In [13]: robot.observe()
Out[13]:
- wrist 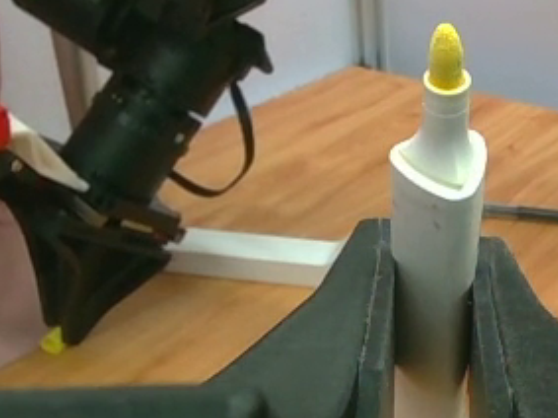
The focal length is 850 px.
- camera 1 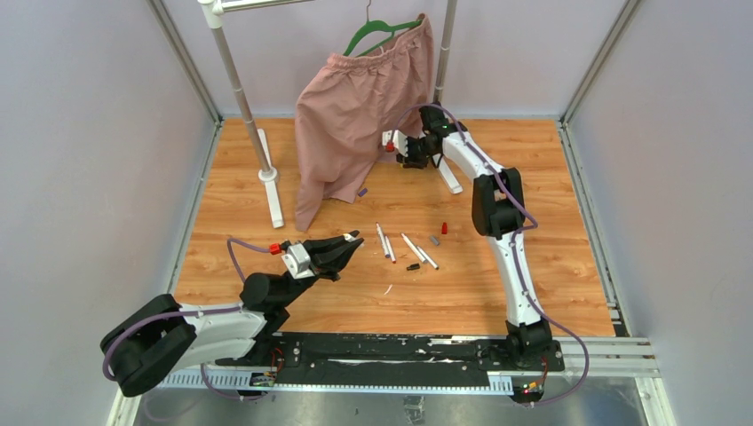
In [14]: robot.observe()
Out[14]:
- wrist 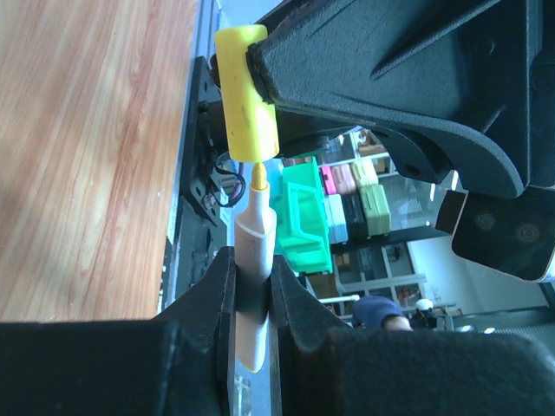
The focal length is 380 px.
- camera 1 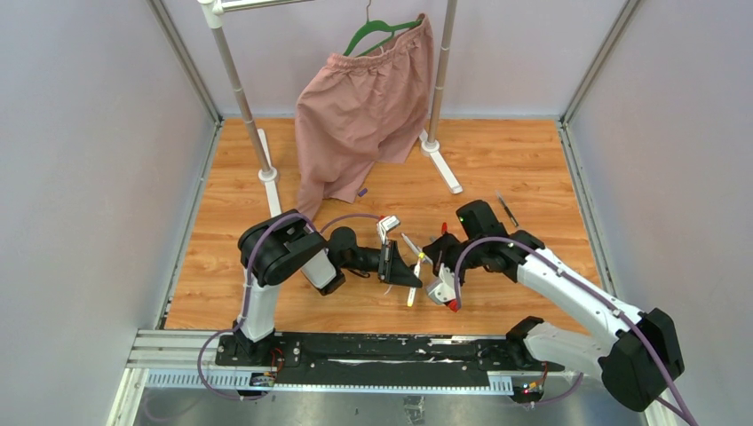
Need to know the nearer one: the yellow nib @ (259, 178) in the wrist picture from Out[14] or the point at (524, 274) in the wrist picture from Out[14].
the yellow nib @ (259, 178) in the wrist picture from Out[14]
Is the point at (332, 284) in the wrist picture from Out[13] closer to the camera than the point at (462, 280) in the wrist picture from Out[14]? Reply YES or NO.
YES
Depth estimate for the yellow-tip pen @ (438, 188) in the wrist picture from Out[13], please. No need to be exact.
10 cm
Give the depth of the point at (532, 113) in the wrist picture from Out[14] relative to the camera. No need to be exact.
13 cm
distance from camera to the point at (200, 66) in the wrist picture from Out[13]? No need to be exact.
47 cm
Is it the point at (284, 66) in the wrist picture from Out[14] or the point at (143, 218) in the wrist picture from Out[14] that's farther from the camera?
the point at (143, 218) in the wrist picture from Out[14]
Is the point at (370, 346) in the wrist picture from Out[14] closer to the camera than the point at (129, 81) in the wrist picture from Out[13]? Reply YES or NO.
YES
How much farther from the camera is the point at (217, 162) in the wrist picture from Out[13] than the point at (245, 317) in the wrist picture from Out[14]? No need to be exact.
65 cm
